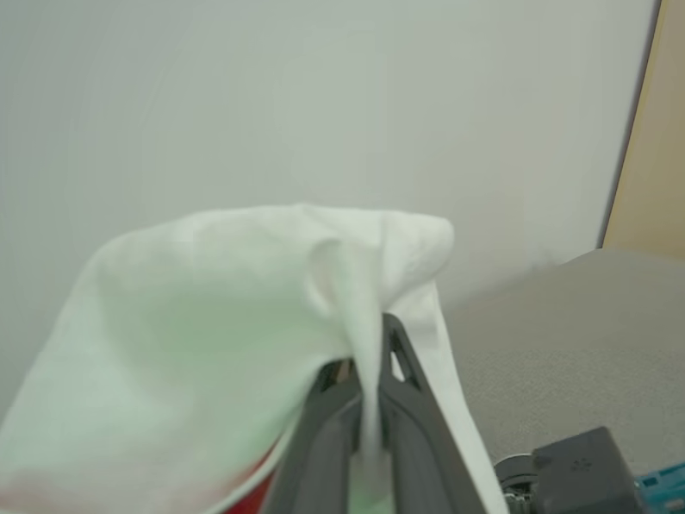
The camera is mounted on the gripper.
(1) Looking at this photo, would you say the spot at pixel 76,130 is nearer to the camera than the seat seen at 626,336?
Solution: yes
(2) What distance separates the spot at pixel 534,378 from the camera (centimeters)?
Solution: 59.0 centimeters
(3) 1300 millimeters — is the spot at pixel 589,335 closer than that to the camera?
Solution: yes
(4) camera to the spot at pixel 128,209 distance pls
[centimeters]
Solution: 49.9 centimeters
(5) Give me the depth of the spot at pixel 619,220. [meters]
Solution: 1.377 meters
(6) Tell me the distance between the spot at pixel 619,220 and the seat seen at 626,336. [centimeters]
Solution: 85.4 centimeters
